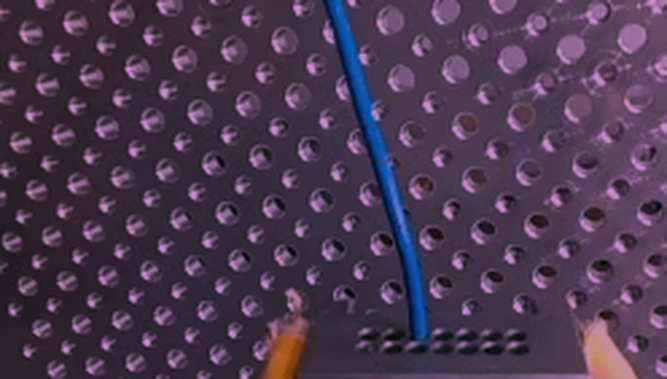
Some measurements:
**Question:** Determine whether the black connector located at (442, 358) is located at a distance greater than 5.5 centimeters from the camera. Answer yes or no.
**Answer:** Yes.

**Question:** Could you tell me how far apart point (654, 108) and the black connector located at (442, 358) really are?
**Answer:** 18.6 centimeters.

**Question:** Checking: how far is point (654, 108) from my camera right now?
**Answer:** 26.6 centimeters.

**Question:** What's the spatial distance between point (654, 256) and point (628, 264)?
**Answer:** 1.0 centimeters.

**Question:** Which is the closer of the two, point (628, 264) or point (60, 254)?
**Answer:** Point (628, 264).

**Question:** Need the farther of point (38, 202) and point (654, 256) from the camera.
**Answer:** Point (38, 202).

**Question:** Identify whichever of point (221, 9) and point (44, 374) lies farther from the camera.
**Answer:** Point (44, 374).

